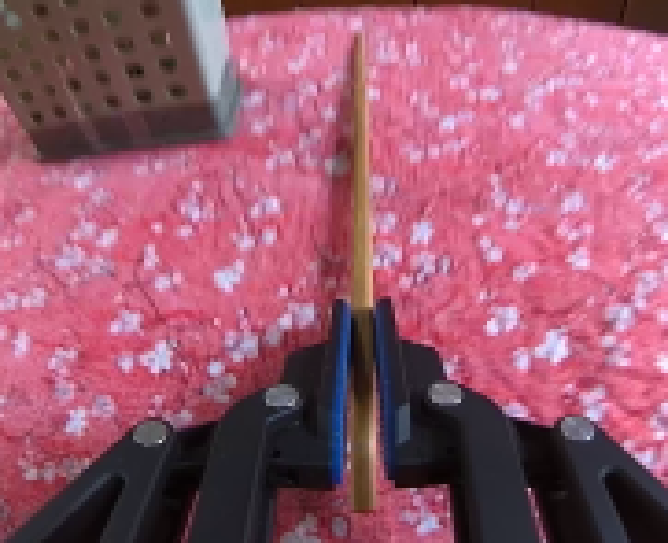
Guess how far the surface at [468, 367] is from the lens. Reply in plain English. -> From the viewpoint of this photo, the surface at [468, 367] is 12.3 cm away.
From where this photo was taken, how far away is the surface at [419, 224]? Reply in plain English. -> In this image, the depth of the surface at [419, 224] is roughly 15.5 cm.
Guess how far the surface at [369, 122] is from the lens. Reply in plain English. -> The surface at [369, 122] appears at a camera distance of 18.9 cm.
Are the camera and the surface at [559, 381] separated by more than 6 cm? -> Yes.
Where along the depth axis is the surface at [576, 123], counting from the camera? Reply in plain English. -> The picture puts the surface at [576, 123] at a depth of 18.3 cm.
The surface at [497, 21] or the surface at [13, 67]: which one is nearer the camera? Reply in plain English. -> The nearer to the camera, of the surface at [497, 21] and the surface at [13, 67], is the surface at [13, 67].
